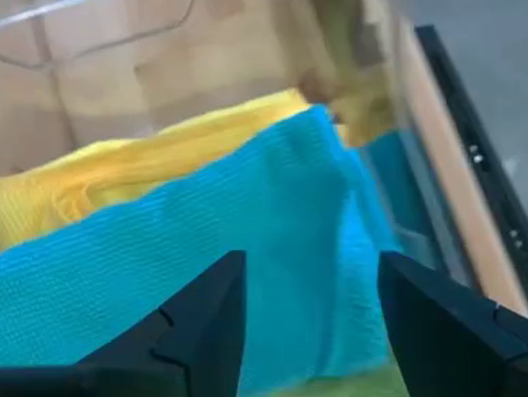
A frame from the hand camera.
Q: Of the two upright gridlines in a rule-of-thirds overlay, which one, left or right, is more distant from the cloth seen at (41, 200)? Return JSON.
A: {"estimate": "right"}
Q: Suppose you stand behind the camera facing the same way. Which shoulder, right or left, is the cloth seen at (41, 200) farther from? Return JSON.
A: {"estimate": "right"}
